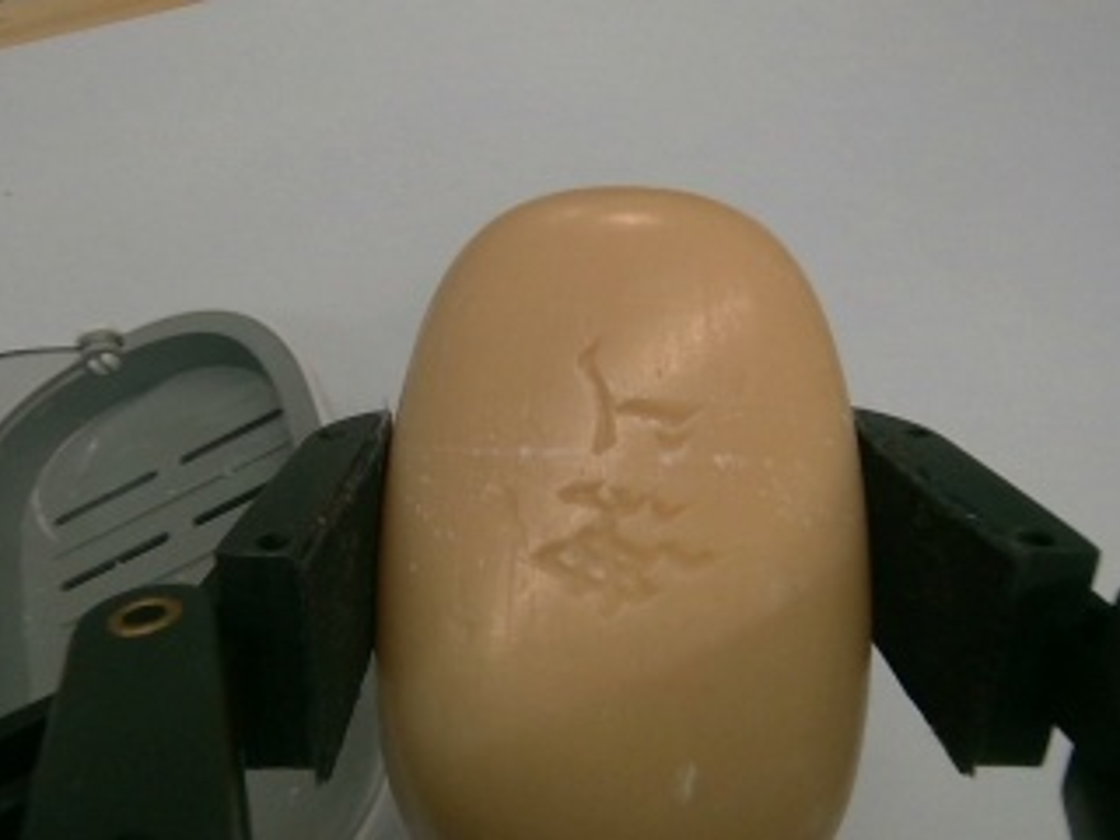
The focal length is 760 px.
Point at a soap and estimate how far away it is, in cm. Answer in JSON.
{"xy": [621, 575], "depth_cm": 7.5}
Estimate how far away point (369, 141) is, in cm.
28.8
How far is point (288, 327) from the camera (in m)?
0.239
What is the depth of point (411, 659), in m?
0.078
